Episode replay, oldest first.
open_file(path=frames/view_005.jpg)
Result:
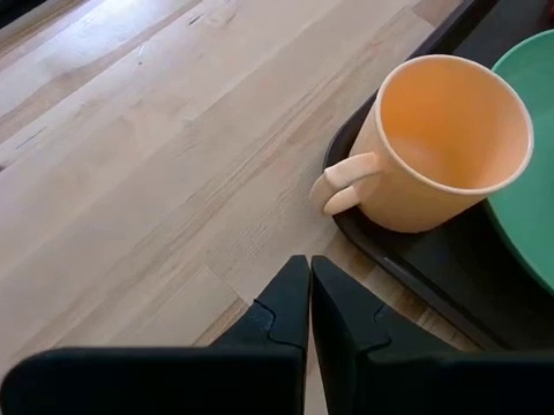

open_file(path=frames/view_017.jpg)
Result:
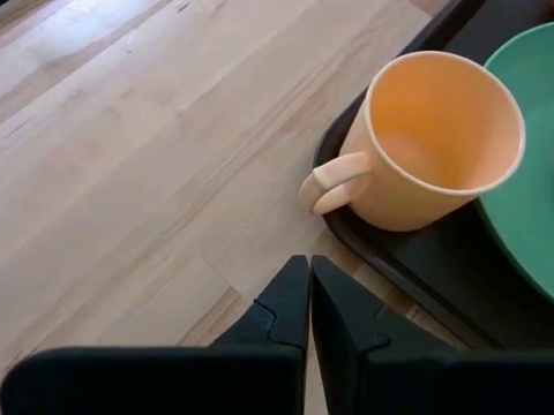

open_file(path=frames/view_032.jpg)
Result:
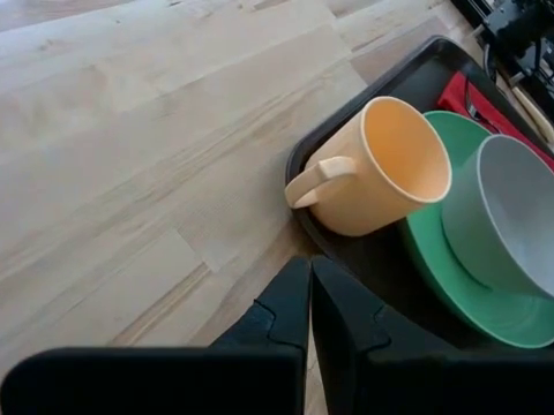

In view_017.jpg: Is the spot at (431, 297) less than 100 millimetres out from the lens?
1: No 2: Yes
1
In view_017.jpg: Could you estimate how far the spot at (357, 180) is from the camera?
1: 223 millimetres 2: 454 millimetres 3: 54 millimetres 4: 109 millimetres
1
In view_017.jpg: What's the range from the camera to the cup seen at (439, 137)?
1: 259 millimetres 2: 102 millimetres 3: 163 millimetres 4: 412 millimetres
1
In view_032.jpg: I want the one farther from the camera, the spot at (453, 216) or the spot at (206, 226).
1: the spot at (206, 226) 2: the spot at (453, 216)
2
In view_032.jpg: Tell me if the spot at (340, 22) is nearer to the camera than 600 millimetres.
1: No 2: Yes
2
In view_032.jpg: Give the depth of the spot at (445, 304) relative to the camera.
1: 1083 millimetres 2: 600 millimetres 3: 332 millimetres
3
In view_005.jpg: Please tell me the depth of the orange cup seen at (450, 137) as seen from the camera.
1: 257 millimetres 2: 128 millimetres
1
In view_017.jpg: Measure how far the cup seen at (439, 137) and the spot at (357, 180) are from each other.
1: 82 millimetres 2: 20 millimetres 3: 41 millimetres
1
